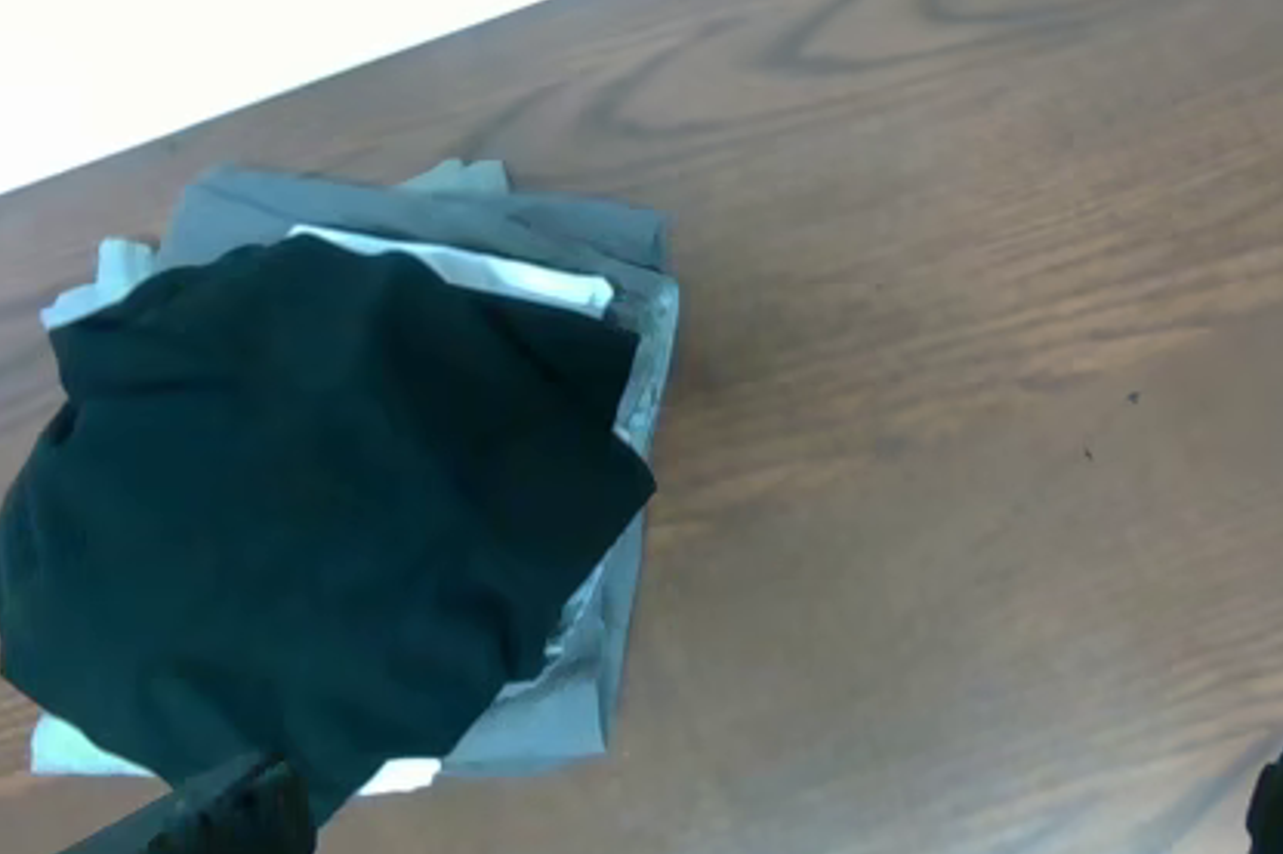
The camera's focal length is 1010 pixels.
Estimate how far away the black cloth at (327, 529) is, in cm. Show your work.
Physical size ≈ 17.7 cm
Edges: (39, 441), (564, 602)
Size in the image = √((564 - 39)² + (602 - 441)²) = 549 px
Depth = focal length · physical size / size in the image = 1010 · 17.7 / 549 = 32.6 cm
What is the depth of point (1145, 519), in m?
0.47
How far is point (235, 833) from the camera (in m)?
0.08
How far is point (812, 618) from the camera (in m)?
0.47
